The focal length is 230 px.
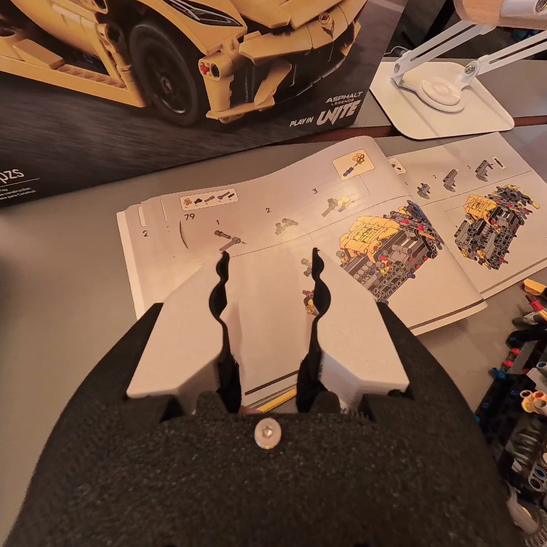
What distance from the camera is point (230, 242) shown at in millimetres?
210

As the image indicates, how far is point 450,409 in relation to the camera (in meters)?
0.058

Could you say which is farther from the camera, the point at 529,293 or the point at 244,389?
the point at 529,293

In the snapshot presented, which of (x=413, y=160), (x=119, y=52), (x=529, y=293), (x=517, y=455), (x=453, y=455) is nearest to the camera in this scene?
(x=453, y=455)

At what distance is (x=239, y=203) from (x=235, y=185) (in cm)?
2.4

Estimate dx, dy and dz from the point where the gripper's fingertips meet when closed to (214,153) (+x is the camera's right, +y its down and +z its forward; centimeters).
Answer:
(-6.1, -11.0, 8.4)

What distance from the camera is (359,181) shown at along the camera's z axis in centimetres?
21.8

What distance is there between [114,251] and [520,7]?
0.386m

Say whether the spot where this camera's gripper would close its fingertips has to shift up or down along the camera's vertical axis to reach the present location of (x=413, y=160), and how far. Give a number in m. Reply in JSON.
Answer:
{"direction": "up", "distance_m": 0.129}

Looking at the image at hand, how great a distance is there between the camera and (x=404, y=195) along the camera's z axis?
0.215 m

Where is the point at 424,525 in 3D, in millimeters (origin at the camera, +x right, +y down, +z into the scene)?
(25, 42, 38)

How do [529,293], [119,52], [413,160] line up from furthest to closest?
[413,160] → [529,293] → [119,52]

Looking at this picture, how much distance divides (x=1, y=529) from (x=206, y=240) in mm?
208

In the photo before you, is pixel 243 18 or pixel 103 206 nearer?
pixel 243 18

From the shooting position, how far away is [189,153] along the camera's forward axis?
0.224m

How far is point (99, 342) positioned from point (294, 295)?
0.495ft

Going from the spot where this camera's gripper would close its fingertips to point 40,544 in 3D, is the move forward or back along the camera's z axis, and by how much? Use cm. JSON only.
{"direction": "back", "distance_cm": 11.4}

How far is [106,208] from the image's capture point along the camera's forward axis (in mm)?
205

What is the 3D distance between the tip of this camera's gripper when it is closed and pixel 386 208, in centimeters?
12.4

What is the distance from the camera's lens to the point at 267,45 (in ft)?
0.583

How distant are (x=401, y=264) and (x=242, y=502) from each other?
0.646 feet

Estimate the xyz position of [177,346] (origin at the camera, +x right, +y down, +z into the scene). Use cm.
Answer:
(-3.1, 2.3, 7.3)

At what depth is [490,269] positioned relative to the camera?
0.796 ft

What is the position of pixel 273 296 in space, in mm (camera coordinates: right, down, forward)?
(0, 20, 197)

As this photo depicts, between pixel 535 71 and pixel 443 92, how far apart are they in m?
0.295

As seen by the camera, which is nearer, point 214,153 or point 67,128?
point 67,128

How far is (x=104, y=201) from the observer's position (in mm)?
207
